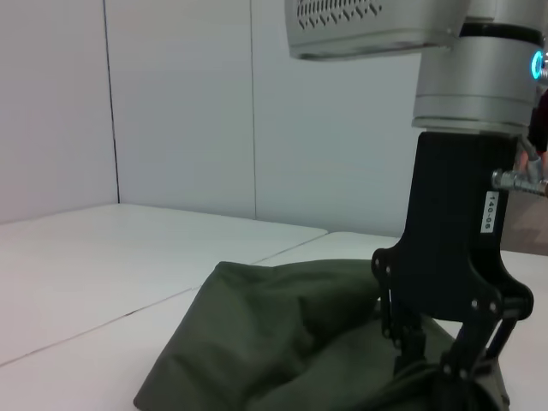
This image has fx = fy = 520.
greater camera distance (point x=428, y=178, point x=376, y=361) = Point x=376, y=361.
point x=199, y=88 range from camera = 44 inches.
further back: point x=30, y=155 or point x=455, y=91 = Point x=30, y=155.
extra depth of point x=49, y=125 over point x=454, y=101 = 33 inches.
